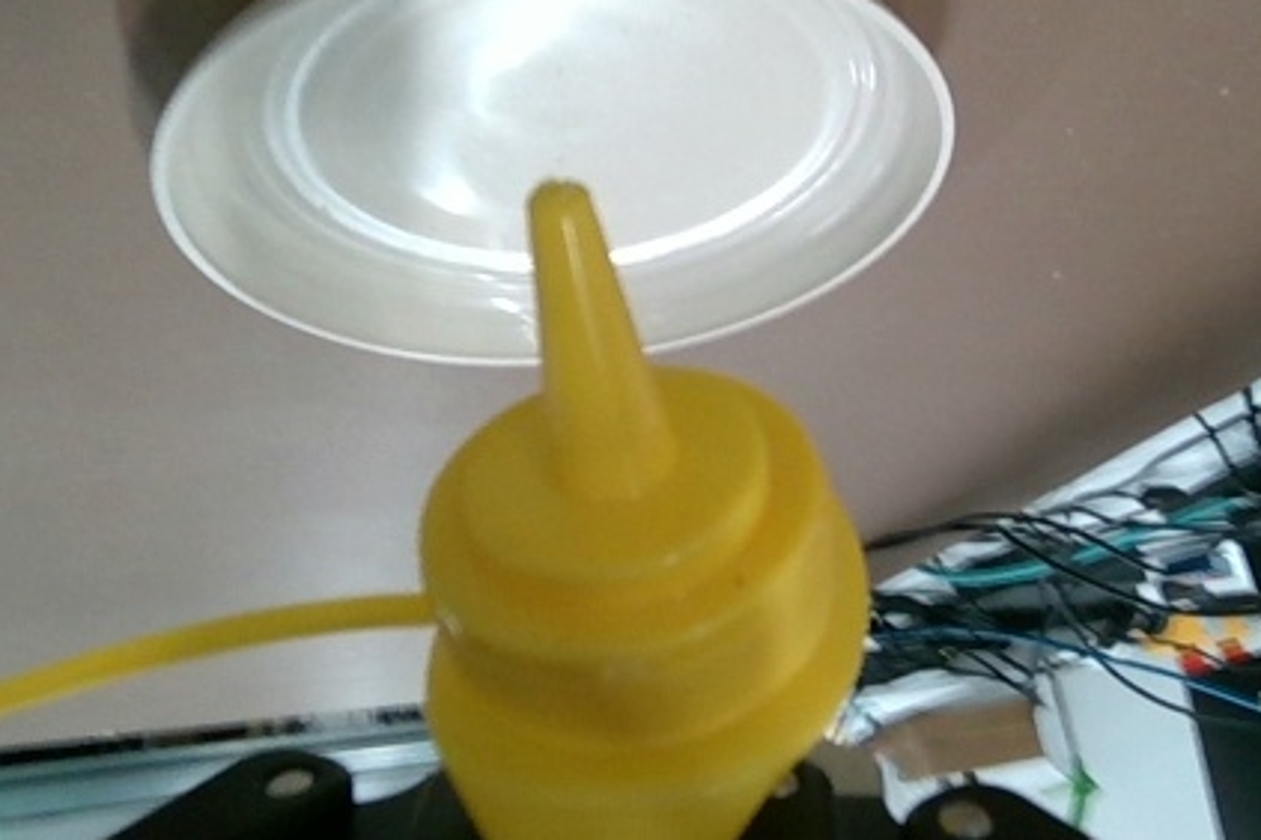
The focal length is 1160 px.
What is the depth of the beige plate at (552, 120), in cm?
27.5
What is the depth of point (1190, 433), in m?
0.739
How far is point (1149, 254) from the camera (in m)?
0.472
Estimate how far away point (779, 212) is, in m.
0.358
